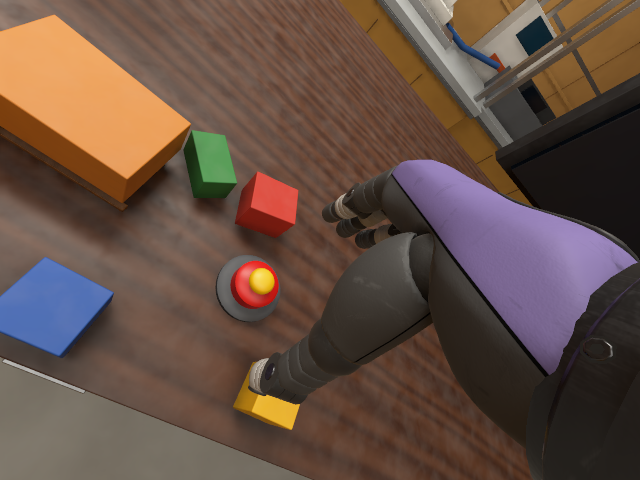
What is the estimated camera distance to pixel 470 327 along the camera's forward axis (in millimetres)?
59

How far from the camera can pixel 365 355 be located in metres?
0.093

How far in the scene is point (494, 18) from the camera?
4.843 metres

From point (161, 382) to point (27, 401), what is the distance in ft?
2.586

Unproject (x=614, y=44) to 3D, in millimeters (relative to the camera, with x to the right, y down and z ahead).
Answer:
(4781, -3174, 4635)

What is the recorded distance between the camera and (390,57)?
1.948 meters

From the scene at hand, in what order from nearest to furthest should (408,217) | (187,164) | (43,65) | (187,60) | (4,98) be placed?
(408,217), (4,98), (43,65), (187,164), (187,60)

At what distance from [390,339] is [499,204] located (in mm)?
48

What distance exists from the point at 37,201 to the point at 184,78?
363 mm

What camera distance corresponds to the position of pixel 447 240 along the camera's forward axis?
72 mm

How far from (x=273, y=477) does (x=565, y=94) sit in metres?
7.314

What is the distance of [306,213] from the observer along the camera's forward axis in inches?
26.10

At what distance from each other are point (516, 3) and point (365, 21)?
15.402 ft

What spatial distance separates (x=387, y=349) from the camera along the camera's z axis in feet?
0.300

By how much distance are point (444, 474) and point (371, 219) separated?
0.748 meters

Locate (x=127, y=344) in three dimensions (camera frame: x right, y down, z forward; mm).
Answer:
(-258, 140, 383)

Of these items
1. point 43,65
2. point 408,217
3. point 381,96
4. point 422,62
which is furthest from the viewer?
point 422,62

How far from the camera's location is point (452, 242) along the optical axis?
70mm

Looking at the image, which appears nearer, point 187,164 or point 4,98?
point 4,98

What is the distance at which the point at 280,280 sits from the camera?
1.835 feet

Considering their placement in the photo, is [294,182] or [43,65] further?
[294,182]

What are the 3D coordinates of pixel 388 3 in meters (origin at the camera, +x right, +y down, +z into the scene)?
(0.412, -1.421, 1.716)

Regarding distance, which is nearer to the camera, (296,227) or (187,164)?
(187,164)
